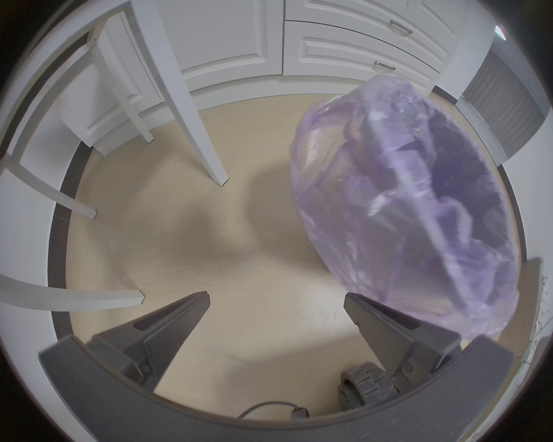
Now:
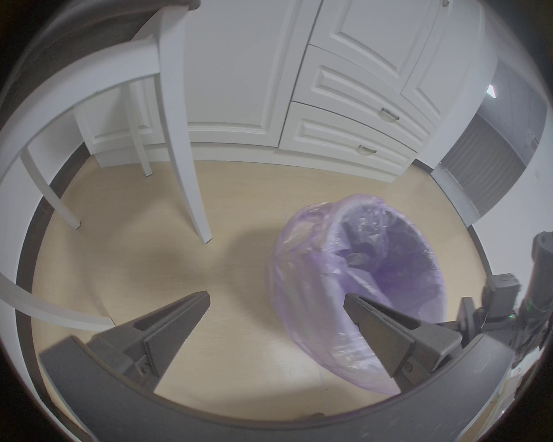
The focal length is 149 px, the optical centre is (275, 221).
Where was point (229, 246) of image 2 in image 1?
[249, 182]
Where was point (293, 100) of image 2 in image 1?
[287, 19]
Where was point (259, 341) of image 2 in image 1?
[297, 282]
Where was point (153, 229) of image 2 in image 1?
[165, 187]
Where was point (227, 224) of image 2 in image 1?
[242, 161]
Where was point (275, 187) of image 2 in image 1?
[289, 116]
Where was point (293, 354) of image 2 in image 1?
[337, 294]
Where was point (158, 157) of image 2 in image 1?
[157, 121]
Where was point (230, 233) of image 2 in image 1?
[247, 170]
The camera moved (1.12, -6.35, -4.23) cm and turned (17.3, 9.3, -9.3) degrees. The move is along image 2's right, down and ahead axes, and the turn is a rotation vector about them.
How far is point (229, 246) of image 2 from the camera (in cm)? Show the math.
Match in image 1: (249, 182)
Lens distortion: small
With the camera's turn undone = (249, 182) rotated by (-17.3, -9.3, 9.3) degrees = (228, 221)
Parallax in y = 221 - 246 = -25 px
Pixels from centre = 221 - 221 = 0 px
Depth = (focal length * move down - pixels from centre * move ahead) / parallax = (149 * (-6.35) - 0 * (-4.23)) / (-25) = (-946.15 - 0) / (-25) = -946.15 / (-25) = 37.8 cm
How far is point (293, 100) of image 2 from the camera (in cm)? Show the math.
Match in image 1: (287, 19)
Lens distortion: too large to triangulate
Estimated depth ≈ 38.4 cm
